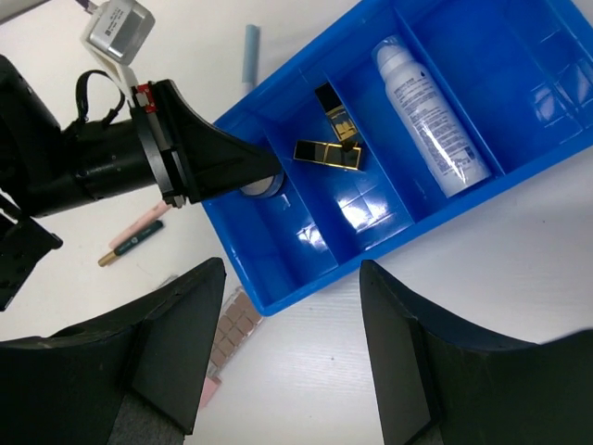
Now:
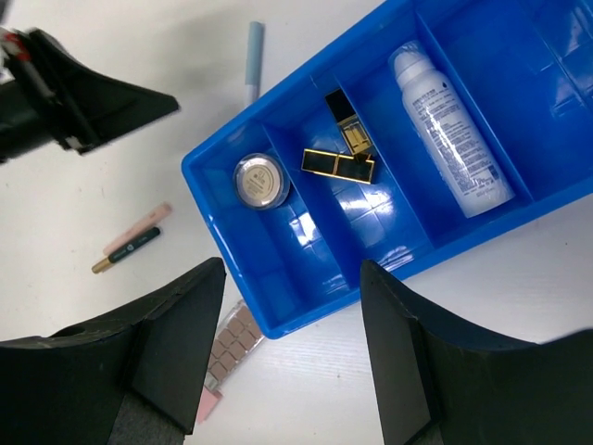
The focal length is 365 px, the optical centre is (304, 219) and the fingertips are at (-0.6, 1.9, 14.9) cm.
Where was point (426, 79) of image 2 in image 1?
[406, 69]
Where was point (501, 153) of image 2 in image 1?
[476, 134]
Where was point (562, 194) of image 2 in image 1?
[528, 165]
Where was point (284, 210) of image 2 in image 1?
[279, 199]
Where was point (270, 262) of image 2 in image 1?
[265, 247]
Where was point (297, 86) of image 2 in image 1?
[287, 79]
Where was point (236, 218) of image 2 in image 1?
[234, 206]
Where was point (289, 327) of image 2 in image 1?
[282, 303]
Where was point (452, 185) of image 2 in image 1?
[432, 167]
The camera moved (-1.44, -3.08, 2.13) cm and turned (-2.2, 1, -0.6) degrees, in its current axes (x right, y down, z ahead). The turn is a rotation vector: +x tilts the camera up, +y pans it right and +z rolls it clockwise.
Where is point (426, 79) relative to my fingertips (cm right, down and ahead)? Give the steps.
Same point in image 1: (406, 69)
Lens distortion: small
Without the rotation = (406, 69) rotated by (2.2, -1, 0.6) degrees = (402, 54)
Shift in y = 54 - 79 = -25 px
Pixels from centre = 54 - 219 = -165 px
Depth = (focal length × move down - pixels from centre × move ahead) / shift = (365 × (-3.08) - (-165) × 2.13) / (-25) = (-1124.2 - (-351.45)) / (-25) = -772.75 / (-25) = 30.9 cm
Right of the camera ≈ 10.4 cm
Down from the camera ≈ -12.0 cm
Offset = (right, down, depth) - fingertips = (10.4, -12.0, 30.9) - (-0.6, 1.9, 14.9) = (11.0, -13.9, 16.0) cm
If I closed now, would that point be between the fingertips? no
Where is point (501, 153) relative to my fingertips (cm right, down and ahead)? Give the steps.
Same point in image 1: (476, 134)
Lens distortion: small
Without the rotation = (476, 134) rotated by (2.2, -1, 0.6) degrees = (471, 122)
Shift in y = 122 - 153 = -31 px
Pixels from centre = 122 - 219 = -97 px
Depth = (focal length × move down - pixels from centre × move ahead) / shift = (365 × (-3.08) - (-97) × 2.13) / (-31) = (-1124.2 - (-206.61)) / (-31) = -917.59 / (-31) = 29.6 cm
Right of the camera ≈ 16.2 cm
Down from the camera ≈ -5.4 cm
Offset = (right, down, depth) - fingertips = (16.2, -5.4, 29.6) - (-0.6, 1.9, 14.9) = (16.8, -7.3, 14.7) cm
If I closed now, would that point be between the fingertips? no
